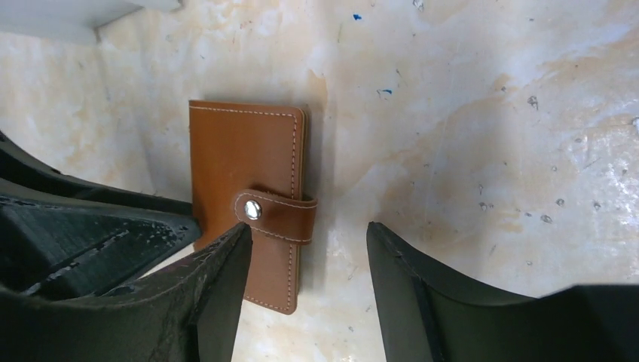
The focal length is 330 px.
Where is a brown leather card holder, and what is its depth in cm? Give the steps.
Location: (247, 136)
Edge pixels: (251, 104), (257, 303)
Span in pixels = sqrt((257 - 251)^2 + (303 - 104)^2) = 199 px
True span ≈ 10.3 cm
Distance = focal length * true span / span in pixels = 330 * 10.3 / 199 = 17.1 cm
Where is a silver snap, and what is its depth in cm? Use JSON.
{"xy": [252, 207], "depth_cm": 15.5}
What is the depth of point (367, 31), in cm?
13.7
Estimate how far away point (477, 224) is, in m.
0.130
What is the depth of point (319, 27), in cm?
14.8
